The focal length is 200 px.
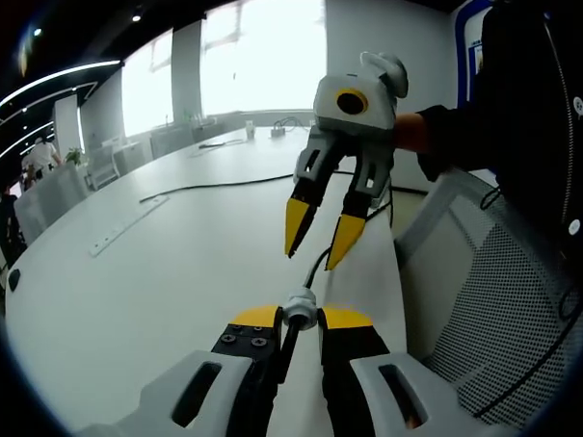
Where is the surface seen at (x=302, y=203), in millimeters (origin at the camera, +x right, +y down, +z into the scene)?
(9, -13, 177)

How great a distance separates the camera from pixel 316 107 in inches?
6.60

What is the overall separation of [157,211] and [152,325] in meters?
0.347

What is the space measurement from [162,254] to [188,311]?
0.145 metres

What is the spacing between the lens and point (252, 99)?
2.238 metres

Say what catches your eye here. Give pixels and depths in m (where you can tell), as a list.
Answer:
- grey mesh chair (498, 300)
- gland (298, 303): 0.118 m

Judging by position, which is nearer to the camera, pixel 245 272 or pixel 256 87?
pixel 245 272

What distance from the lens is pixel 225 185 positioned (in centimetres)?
56.7

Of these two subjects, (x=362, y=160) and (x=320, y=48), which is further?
(x=320, y=48)

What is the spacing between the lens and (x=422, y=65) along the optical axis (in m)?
1.393

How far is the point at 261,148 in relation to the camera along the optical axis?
986 millimetres

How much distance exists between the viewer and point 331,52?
1.669m

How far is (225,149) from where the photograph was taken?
1.012 metres

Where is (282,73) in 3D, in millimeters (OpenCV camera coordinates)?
(-120, -1715, 1973)

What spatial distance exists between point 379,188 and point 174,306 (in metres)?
0.279

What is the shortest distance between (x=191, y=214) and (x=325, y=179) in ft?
1.171

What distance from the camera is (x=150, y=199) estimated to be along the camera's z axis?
1.673ft

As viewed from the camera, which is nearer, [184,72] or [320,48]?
[320,48]
